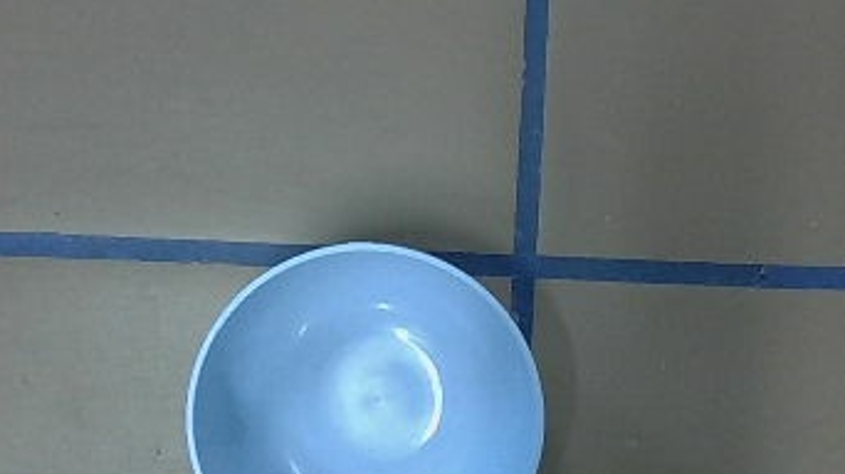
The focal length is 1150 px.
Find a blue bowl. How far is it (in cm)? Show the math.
Pixel: (364, 413)
Edges: (189, 418), (542, 418)
Size in pixels = 542 - 189 = 353 px
Physical size ≈ 13.7 cm
Depth = focal length · physical size / size in pixels = 1150 · 13.7 / 353 = 44.6 cm
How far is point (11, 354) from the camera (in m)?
0.493
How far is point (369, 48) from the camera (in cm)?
48.6
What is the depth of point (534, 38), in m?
0.486
